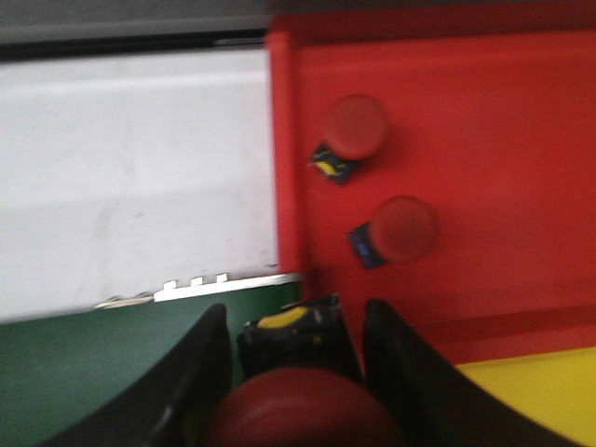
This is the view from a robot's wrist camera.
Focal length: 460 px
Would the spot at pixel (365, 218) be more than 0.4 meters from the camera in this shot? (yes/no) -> no
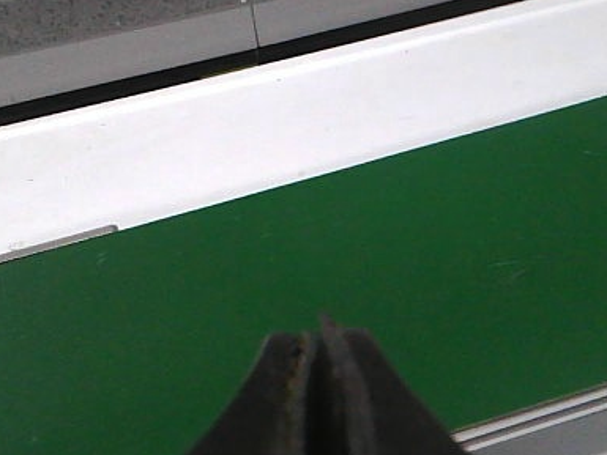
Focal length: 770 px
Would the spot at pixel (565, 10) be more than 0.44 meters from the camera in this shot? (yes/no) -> yes
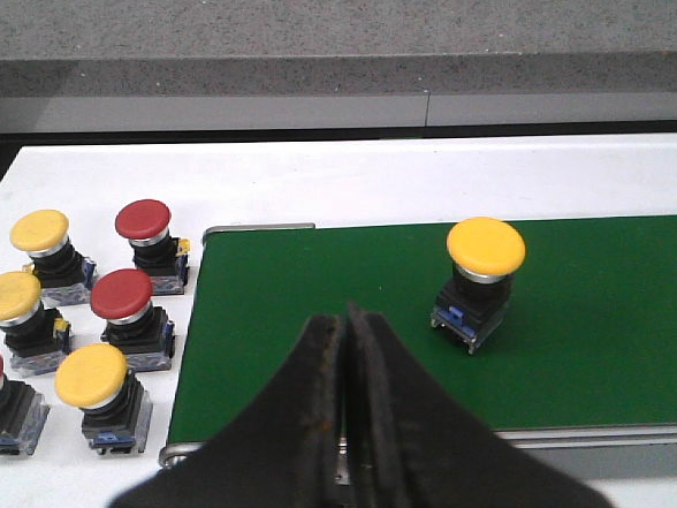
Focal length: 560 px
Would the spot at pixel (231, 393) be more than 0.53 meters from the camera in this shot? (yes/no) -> no
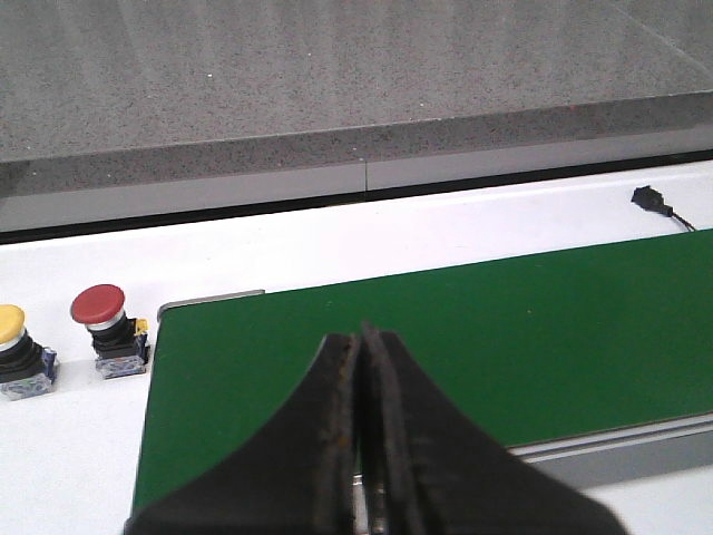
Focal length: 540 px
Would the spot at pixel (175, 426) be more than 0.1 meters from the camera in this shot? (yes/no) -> yes
